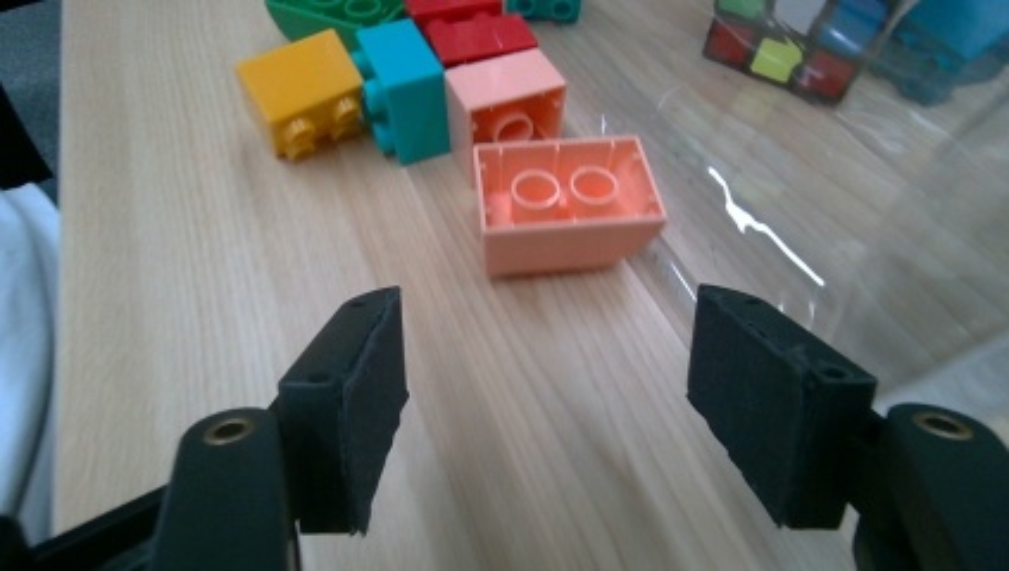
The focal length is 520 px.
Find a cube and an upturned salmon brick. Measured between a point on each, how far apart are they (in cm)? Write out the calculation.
Cube: at (786, 53), depth ≈ 18.9 cm
Upturned salmon brick: at (565, 203), depth ≈ 14.2 cm
Offset in the image plane ≈ 10.7 cm
Depth offset = 18.9 - 14.2 = 4.7 cm
Straight-line distance = sqrt(offset in the image plane^2 + depth offset^2) = sqrt(10.7^2 + 4.7^2) = 11.7 cm
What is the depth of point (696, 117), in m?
0.189
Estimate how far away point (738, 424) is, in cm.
8.2
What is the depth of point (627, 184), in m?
0.144
